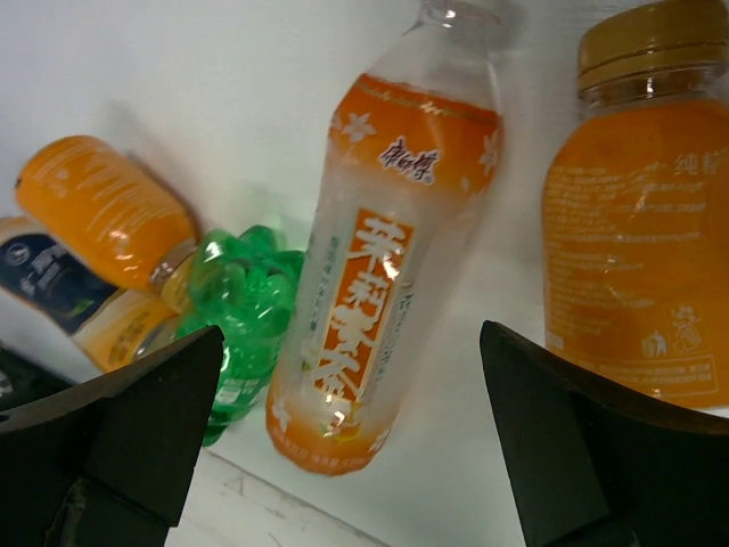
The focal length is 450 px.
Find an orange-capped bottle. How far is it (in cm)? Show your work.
Pixel: (122, 225)
Edges: (84, 263), (150, 180)
Size in the image = √((150 − 84)² + (263 − 180)²) = 106 px
Physical size ≈ 6.0 cm
Depth = focal length × physical size / size in the image = 450 × 6.0 / 106 = 25.5 cm
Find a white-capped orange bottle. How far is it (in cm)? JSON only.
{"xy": [414, 133], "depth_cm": 14.2}
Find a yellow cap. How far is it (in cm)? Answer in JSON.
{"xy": [669, 33], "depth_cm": 12.1}
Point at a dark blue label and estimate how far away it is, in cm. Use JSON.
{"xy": [39, 272], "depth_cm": 29.7}
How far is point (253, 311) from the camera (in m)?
0.219
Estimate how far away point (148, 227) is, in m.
0.248
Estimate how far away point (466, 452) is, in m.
0.235
